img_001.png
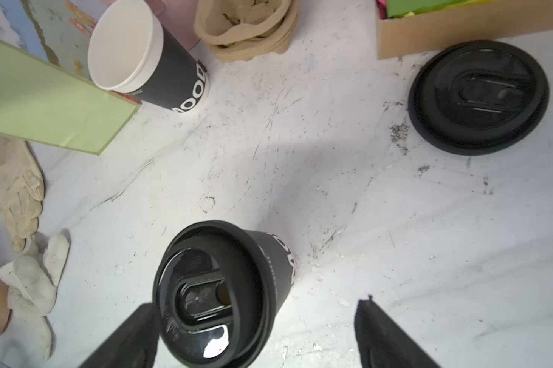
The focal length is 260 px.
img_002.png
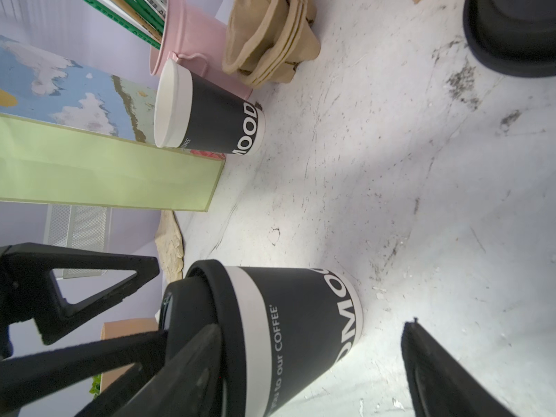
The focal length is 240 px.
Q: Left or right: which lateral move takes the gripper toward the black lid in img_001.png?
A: right
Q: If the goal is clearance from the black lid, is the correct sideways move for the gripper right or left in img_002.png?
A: left
